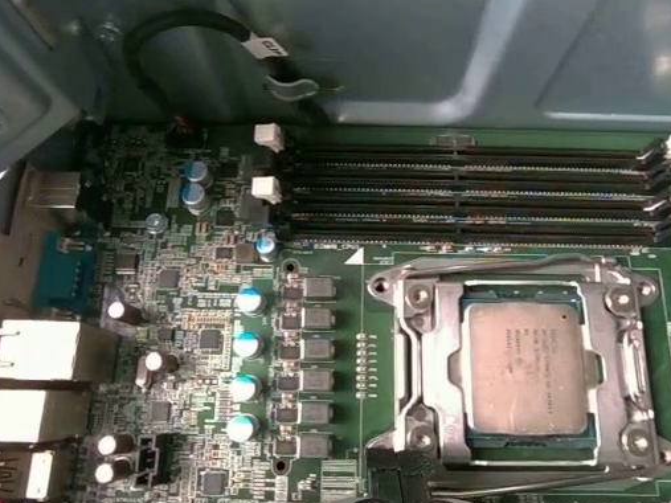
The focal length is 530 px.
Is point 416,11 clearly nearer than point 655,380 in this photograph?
Yes

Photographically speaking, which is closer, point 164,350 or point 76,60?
point 76,60

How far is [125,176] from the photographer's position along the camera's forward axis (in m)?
0.199

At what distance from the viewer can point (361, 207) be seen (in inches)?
7.54

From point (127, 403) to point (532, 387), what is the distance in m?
0.134

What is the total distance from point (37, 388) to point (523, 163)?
0.583 feet

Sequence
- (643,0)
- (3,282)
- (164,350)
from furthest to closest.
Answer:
(164,350)
(3,282)
(643,0)

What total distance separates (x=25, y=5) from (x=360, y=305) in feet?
0.414

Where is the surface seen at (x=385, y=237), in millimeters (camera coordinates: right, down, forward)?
(18, -5, 188)

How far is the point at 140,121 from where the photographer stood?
0.666ft

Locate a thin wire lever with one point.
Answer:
(516, 487)

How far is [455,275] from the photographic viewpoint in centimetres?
18.4

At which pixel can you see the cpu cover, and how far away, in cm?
(622, 364), 16.8 cm

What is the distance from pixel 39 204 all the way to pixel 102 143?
0.042 m

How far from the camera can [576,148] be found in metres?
0.194

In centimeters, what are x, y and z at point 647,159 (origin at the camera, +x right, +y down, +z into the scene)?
(11.6, -3.4, 18.7)

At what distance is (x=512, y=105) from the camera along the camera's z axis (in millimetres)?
187

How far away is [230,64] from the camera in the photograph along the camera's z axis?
0.172 metres

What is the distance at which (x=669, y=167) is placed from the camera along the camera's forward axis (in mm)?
179
